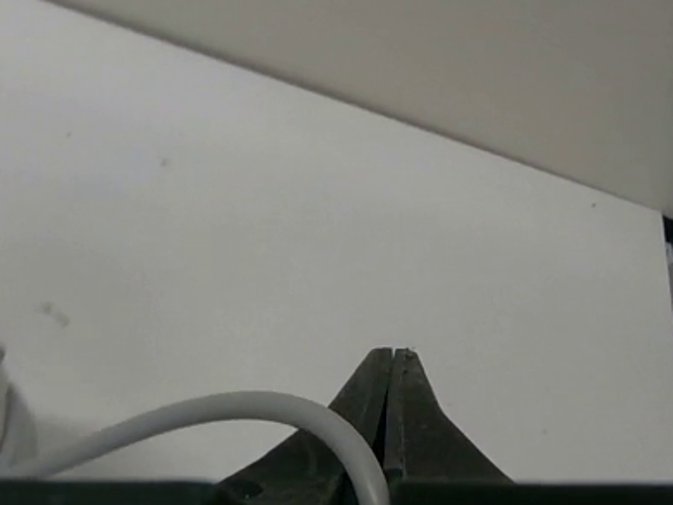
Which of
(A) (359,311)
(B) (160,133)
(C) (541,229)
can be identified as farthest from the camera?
(C) (541,229)

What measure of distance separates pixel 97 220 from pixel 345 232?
209mm

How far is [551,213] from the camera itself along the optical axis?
70.2cm

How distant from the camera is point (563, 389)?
1.934ft

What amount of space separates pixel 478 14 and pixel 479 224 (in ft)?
0.650

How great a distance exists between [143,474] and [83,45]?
411 mm

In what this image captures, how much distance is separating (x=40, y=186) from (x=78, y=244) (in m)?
0.063

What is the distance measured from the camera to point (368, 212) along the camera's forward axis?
64.4 cm

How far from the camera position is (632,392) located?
0.605m

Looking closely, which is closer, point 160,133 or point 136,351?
point 136,351

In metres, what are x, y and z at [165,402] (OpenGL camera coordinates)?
(-0.123, -0.110, -0.505)

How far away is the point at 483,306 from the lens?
0.617m

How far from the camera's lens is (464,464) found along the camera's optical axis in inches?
3.21

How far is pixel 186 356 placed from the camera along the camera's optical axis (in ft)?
1.731

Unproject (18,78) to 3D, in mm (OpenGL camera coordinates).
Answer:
(-278, 153, -632)

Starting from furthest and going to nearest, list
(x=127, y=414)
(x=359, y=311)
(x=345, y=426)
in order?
1. (x=359, y=311)
2. (x=127, y=414)
3. (x=345, y=426)

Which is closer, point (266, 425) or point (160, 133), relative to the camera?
point (266, 425)

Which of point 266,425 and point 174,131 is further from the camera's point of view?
point 174,131

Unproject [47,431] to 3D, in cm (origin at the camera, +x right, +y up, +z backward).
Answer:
(-19.5, -12.2, -47.8)

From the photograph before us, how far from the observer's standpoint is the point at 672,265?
2.445 ft

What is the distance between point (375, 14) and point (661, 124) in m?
0.303

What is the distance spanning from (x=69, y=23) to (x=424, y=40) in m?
0.339

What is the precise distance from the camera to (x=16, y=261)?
1.768ft
